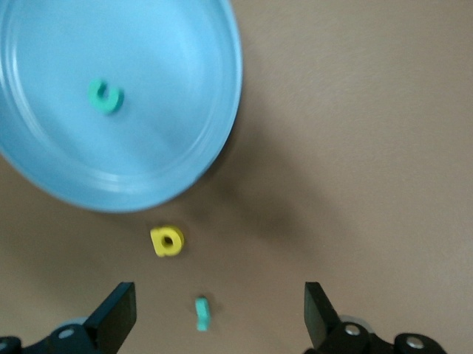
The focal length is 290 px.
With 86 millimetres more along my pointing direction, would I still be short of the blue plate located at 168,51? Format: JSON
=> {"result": false}
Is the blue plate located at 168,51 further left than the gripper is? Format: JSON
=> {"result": true}
